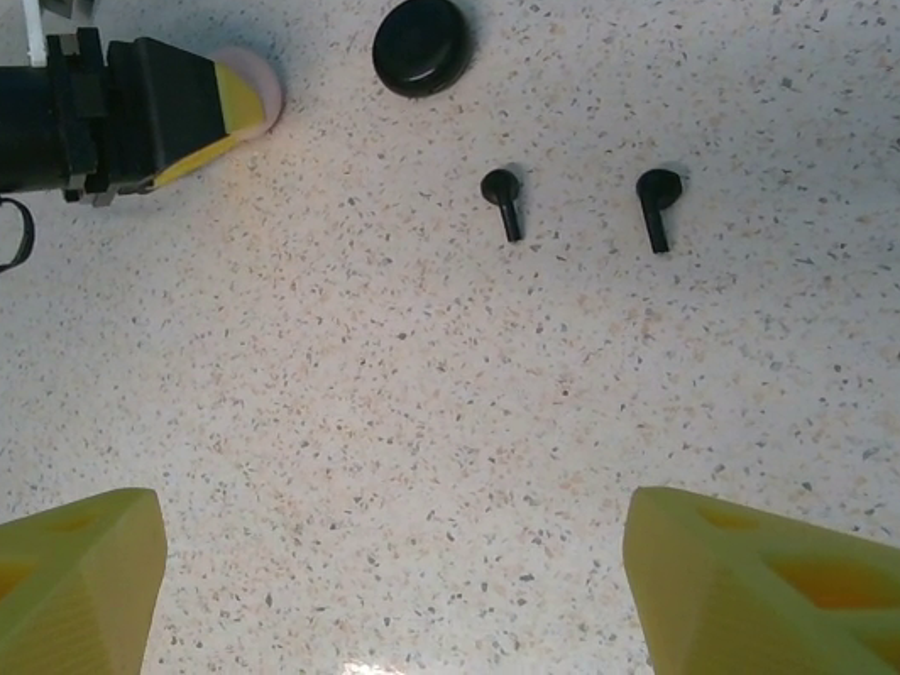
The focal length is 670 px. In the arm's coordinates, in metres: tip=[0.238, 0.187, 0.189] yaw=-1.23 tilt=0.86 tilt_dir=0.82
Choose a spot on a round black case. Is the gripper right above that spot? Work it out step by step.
Round black case: at (422, 44)
Where the gripper would land: (622, 485)
Offset right in the picture: about -0.065 m
Offset up in the picture: about 0.195 m
Picture right, in the arm's axes = (cos(yaw), sin(yaw)) = (cos(-1.23), sin(-1.23)) = (0.334, -0.942)
Picture up, in the arm's axes = (-sin(yaw), cos(yaw)) = (0.942, 0.334)
Move = offset right * picture right + offset up * picture up = -0.065 * (0.334, -0.942) + 0.195 * (0.942, 0.334) = (0.162, 0.126) m
Goal = tip + move = (0.238, 0.187) + (0.162, 0.126) = (0.400, 0.313) m
Length of the move = sqrt(0.162^2 + 0.126^2) = 0.205 m
Lined up (within 0.02 m)? 0.205 >= 0.02, so no
